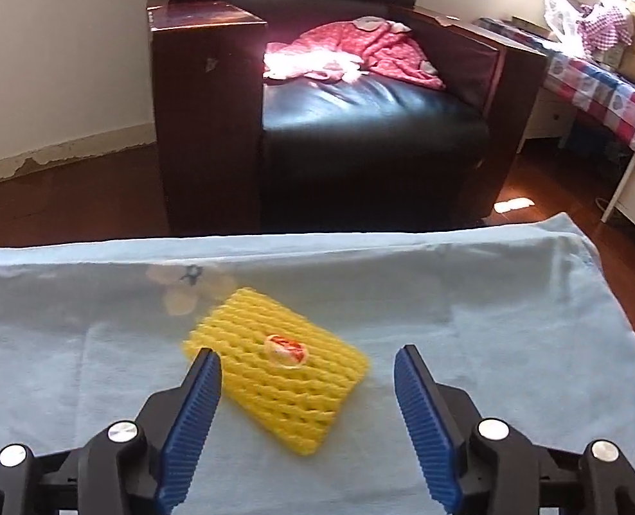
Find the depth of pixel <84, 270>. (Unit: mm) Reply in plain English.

The camera is 198 mm from pixel <84, 270>.

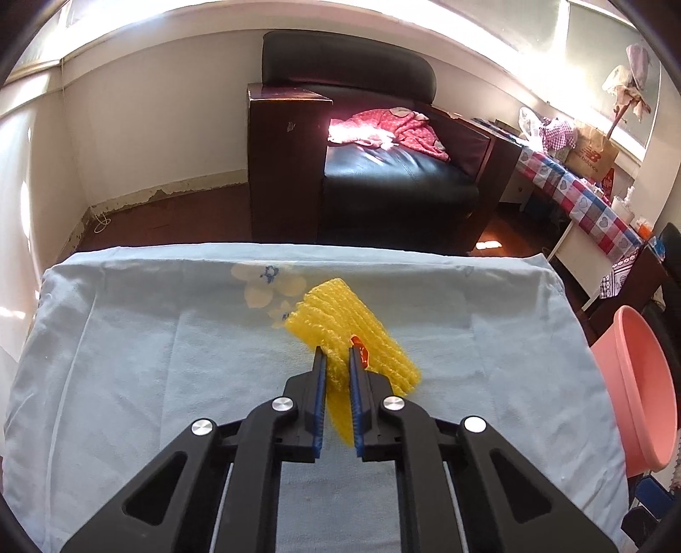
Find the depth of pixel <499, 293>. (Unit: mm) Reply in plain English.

The camera is 196 mm from pixel <499, 293>.

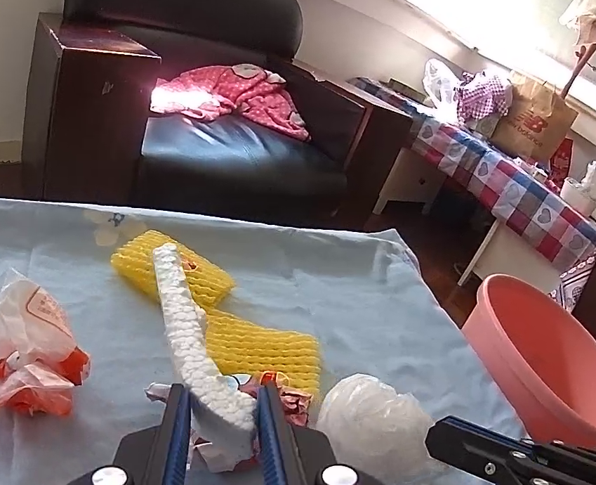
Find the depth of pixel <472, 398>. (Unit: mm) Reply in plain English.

The camera is 310 mm from pixel <472, 398>.

